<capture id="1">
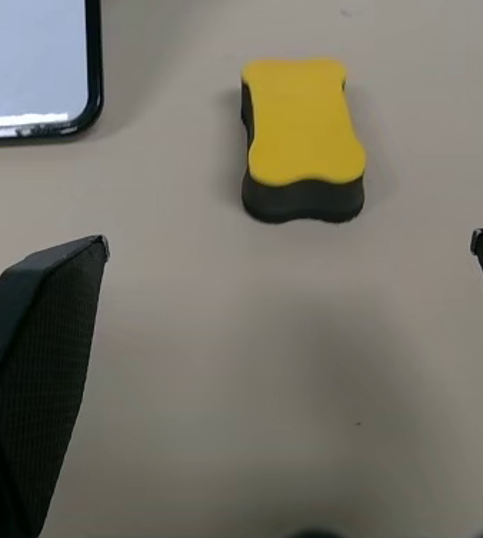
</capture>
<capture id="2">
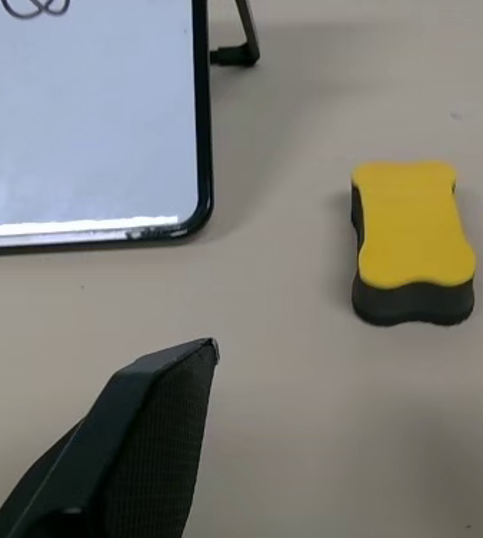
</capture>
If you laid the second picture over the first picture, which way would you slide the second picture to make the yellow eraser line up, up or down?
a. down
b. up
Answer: b
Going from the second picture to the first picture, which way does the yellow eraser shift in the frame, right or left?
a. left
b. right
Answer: a
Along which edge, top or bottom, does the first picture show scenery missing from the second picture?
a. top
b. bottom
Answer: b
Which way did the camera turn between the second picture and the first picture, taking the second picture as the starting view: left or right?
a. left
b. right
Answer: b
